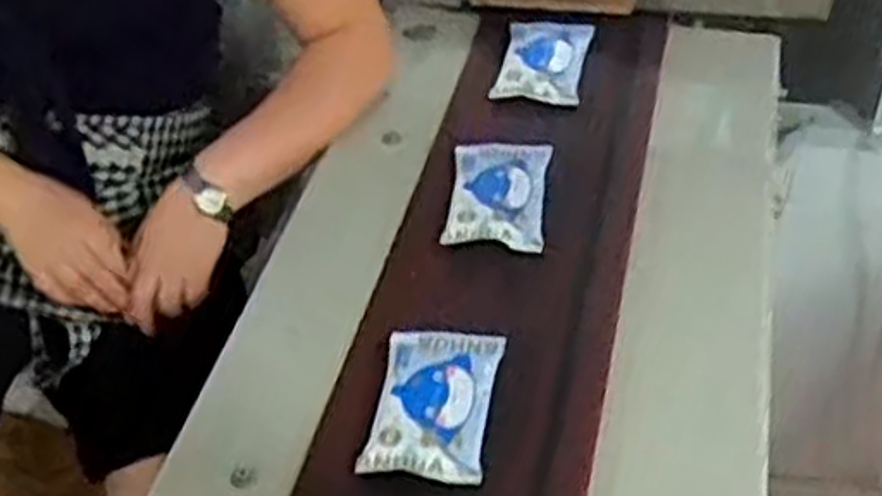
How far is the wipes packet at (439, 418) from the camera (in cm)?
80.5
